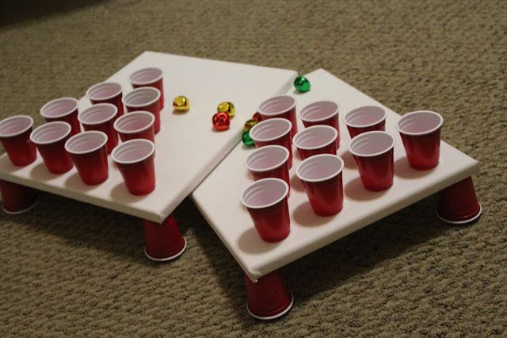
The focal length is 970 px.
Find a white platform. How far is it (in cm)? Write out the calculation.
Position in the image: (299, 205)
Opposite edges: (213, 226), (453, 147)
Apparent size = √((453 - 213)² + (226 - 147)²) = 253 px
Real size ≈ 25.7 cm
Depth = focal length · real size / apparent size = 970 · 25.7 / 253 = 98.5 cm
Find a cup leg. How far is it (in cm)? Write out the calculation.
Position in the image: (268, 297)
Opposite edges: (245, 274), (281, 315)
Apparent size = √((281 - 245)² + (315 - 274)²) = 55 px
Real size ≈ 5.3 cm
Depth = focal length · real size / apparent size = 970 · 5.3 / 55 = 93.5 cm
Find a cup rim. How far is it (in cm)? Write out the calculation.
Position in the image: (314, 159)
Opposite edges: (295, 172), (344, 163)
Apparent size = √((344 - 295)² + (172 - 163)²) = 50 px
Real size ≈ 5.0 cm
Depth = focal length · real size / apparent size = 970 · 5.0 / 50 = 97.0 cm
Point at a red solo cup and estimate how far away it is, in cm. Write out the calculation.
Position in the image: (268, 208)
Opposite edges: (261, 179), (277, 241)
Apparent size = √((277 - 261)² + (241 - 179)²) = 64 px
Real size ≈ 6.3 cm
Depth = focal length · real size / apparent size = 970 · 6.3 / 64 = 95.5 cm
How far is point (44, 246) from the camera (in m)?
1.11
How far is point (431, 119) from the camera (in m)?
1.01
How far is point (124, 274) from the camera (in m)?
1.05
